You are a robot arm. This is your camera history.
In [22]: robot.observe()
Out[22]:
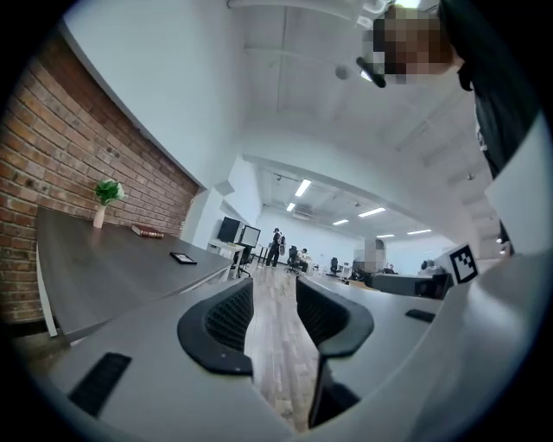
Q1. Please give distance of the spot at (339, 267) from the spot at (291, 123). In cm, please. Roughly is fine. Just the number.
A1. 519

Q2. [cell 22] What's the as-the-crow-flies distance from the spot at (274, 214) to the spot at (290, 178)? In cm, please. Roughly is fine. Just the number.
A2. 177

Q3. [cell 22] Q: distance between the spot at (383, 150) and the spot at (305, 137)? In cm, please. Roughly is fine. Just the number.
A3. 161

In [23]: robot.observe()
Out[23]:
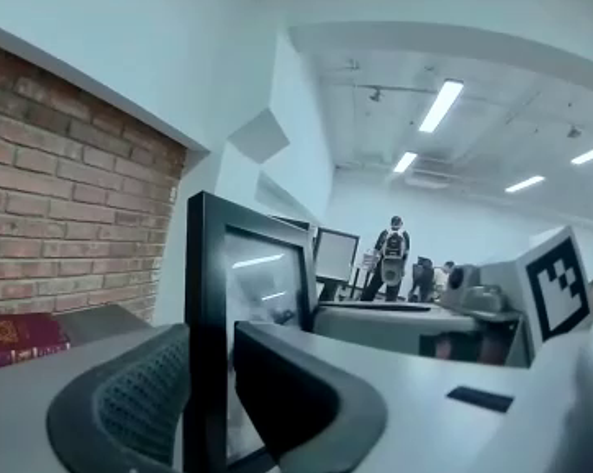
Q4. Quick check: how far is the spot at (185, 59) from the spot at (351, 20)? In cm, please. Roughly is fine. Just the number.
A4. 80

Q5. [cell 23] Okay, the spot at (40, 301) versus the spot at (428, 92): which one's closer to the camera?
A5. spot at (40, 301)

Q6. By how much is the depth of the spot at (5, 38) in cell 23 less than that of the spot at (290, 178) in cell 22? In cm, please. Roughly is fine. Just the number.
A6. 372

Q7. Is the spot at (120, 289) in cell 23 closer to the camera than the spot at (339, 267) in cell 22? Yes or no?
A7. yes

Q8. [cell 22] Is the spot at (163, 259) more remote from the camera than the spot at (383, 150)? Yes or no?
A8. no

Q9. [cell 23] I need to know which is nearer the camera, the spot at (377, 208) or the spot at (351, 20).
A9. spot at (351, 20)

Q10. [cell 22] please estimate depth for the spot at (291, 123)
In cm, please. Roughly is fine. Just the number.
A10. 192

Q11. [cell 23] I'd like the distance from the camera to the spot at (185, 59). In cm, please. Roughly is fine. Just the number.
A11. 65

